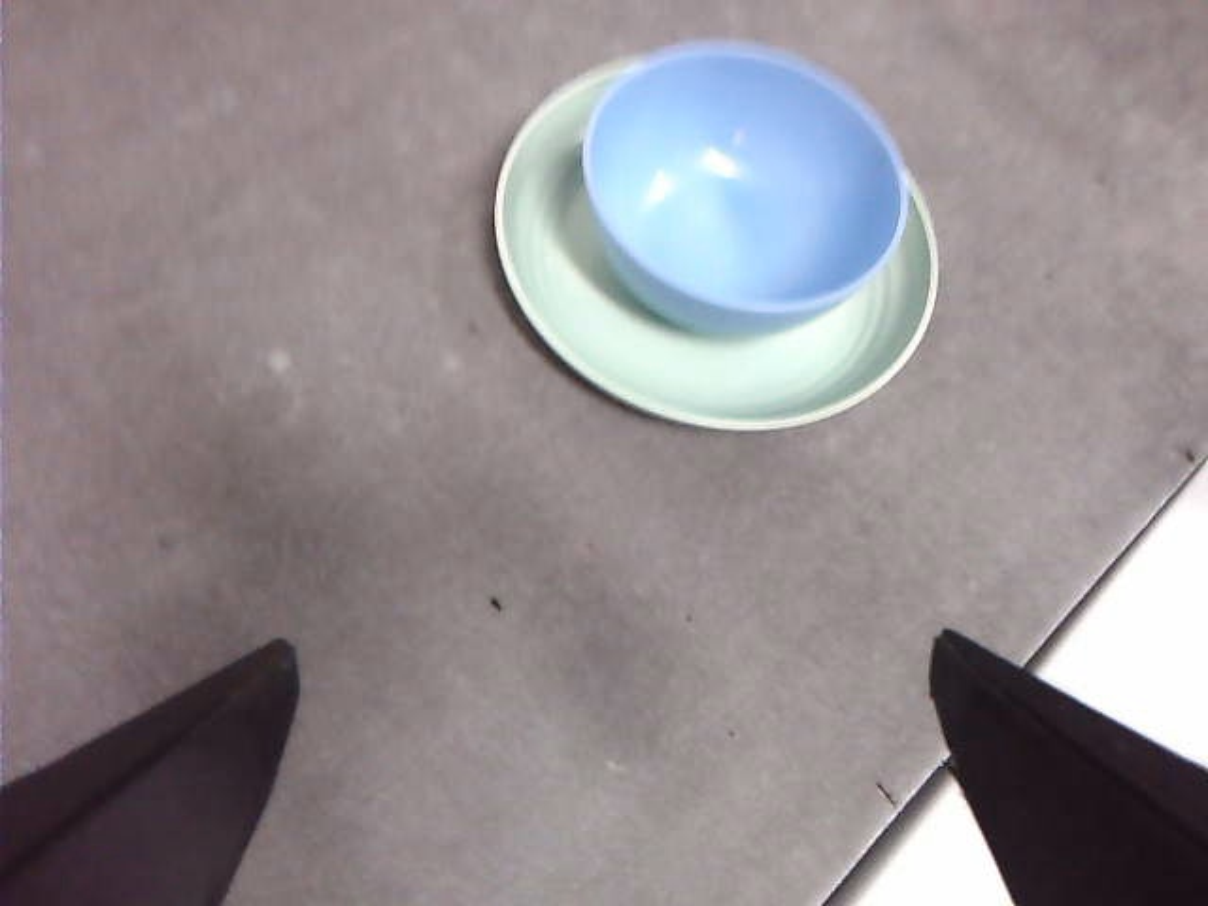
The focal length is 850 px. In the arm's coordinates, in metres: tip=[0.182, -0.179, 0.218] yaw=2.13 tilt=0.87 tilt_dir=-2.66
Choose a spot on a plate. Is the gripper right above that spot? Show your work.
Plate: at (754, 380)
Where the gripper would land: (568, 817)
Gap right in the picture ≈ 0.076 m
Gap up in the picture ≈ 0.176 m
Picture right, in the arm's axes = (cos(yaw), sin(yaw)) = (cos(2.13), sin(2.13)) = (-0.531, 0.848)
Picture up, in the arm's axes = (-sin(yaw), cos(yaw)) = (-0.848, -0.531)
Move = gap right × picture right + gap up × picture up = 0.076 × (-0.531, 0.848) + 0.176 × (-0.848, -0.531) = (-0.190, -0.029) m
New position = tip + move = (0.182, -0.179) + (-0.190, -0.029) = (-0.008, -0.208) m
Distance to move = √((-0.190)² + (-0.029)²) = 0.192 m
Lined up (within 0.02 m)? 0.192 ≥ 0.02, so no
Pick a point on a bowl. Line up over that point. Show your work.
Bowl: at (742, 184)
Where the gripper would land: (568, 817)
Gap right in the picture ≈ 0.075 m
Gap up in the picture ≈ 0.282 m
Picture right, in the arm's axes = (cos(yaw), sin(yaw)) = (cos(2.13), sin(2.13)) = (-0.531, 0.848)
Picture up, in the arm's axes = (-sin(yaw), cos(yaw)) = (-0.848, -0.531)
Move = gap right × picture right + gap up × picture up = 0.075 × (-0.531, 0.848) + 0.282 × (-0.848, -0.531) = (-0.279, -0.086) m
New position = tip + move = (0.182, -0.179) + (-0.279, -0.086) = (-0.097, -0.265) m
Distance to move = √((-0.279)² + (-0.086)²) = 0.292 m
Lined up before moving (within 0.02 m)? 0.292 ≥ 0.02, so no
